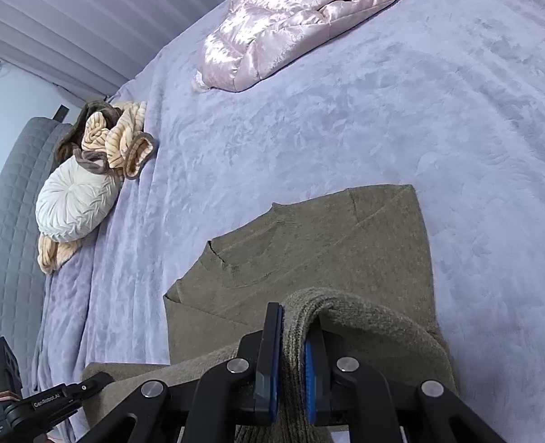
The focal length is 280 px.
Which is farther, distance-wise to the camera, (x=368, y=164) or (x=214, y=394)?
(x=368, y=164)

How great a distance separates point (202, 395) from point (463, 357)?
0.838 ft

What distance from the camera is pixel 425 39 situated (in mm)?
327

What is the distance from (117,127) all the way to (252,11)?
52.8cm

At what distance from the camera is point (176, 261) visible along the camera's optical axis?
493 millimetres

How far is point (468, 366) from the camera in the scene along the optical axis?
0.190 meters

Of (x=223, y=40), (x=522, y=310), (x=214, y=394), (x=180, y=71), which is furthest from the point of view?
(x=180, y=71)

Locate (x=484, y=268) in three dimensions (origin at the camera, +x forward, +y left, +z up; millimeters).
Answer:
(214, -209, -43)

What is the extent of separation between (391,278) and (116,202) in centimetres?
81.3

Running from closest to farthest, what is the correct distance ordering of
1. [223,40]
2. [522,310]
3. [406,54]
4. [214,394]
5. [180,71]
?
[214,394] → [522,310] → [406,54] → [223,40] → [180,71]

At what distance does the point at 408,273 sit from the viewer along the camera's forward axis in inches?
10.09

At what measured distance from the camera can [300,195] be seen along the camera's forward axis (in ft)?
1.232

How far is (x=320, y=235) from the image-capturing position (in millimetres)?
333

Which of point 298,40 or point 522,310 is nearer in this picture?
point 522,310

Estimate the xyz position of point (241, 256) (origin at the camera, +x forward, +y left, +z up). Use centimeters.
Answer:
(39.9, 4.5, -5.1)

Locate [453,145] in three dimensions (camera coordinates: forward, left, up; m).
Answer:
(0.268, -0.210, 0.093)

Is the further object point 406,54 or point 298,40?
point 298,40

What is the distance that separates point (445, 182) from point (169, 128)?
26.64 inches

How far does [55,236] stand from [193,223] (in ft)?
1.921

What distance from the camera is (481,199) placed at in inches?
9.26

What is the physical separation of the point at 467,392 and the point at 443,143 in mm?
274

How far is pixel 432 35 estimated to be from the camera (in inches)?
12.66

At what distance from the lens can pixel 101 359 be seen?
56.9 cm
